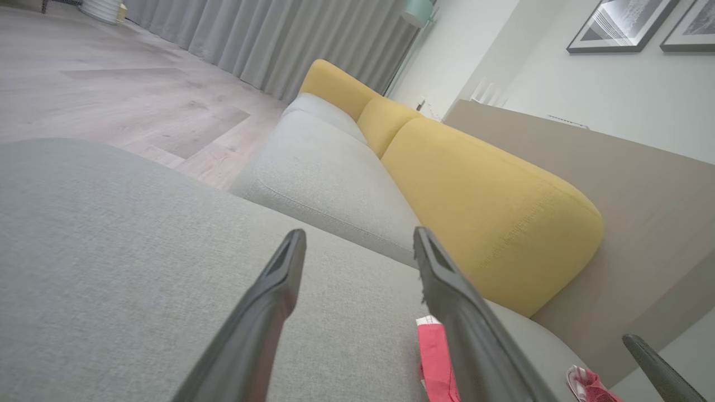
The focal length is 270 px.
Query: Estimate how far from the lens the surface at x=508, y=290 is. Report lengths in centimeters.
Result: I'd estimate 72.1 cm.
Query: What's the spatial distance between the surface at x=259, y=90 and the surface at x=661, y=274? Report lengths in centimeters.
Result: The distance is about 363.5 cm.
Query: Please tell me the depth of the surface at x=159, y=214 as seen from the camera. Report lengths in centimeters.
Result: That's 29.2 cm.
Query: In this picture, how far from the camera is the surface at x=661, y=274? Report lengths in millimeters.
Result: That's 601 mm.
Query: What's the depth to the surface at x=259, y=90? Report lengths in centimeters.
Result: 325.5 cm.
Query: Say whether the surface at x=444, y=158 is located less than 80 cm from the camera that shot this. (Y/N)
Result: N
